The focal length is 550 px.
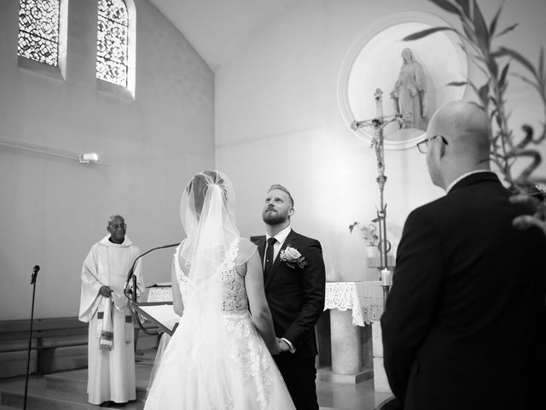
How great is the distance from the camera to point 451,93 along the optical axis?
8828 mm

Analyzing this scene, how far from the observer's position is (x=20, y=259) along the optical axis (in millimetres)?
7840

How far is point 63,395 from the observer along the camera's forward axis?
19.7ft

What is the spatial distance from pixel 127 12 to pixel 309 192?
4.74 m

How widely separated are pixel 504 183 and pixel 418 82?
208 cm

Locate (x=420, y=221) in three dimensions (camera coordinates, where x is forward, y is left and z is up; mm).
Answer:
(1543, -411, -46)

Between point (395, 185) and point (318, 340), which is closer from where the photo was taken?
point (318, 340)

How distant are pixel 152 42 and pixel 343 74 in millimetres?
3694

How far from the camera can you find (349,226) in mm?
9242

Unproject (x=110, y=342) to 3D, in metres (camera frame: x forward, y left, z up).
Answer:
(5.63, 1.66, -1.40)

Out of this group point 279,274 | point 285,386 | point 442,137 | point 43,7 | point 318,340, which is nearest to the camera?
point 442,137

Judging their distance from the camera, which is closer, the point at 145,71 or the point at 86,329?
the point at 86,329

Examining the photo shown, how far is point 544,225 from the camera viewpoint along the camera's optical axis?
0.90m

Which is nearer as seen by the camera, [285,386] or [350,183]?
[285,386]

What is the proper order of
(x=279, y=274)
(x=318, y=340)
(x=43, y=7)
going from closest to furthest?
(x=279, y=274), (x=318, y=340), (x=43, y=7)

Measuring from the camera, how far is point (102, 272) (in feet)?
19.8

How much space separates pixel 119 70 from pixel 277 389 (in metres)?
8.52

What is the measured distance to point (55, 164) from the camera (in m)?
8.42

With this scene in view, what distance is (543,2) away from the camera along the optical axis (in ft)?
26.3

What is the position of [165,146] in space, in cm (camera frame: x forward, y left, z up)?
(1041, 202, 110)

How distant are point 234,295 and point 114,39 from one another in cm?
846

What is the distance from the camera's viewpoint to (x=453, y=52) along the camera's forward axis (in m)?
8.84

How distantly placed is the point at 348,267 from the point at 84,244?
14.1ft
